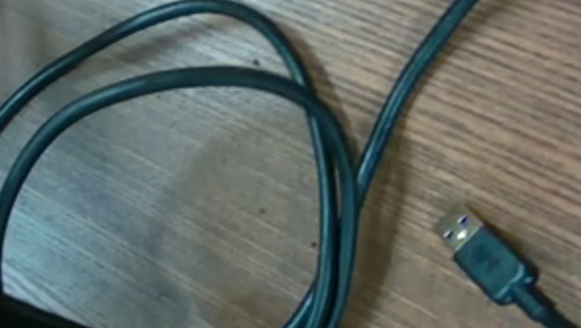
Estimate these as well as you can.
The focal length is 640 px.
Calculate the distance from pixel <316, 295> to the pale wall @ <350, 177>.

This image doesn't seem to have a pale wall in it.

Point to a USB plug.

<485, 254>

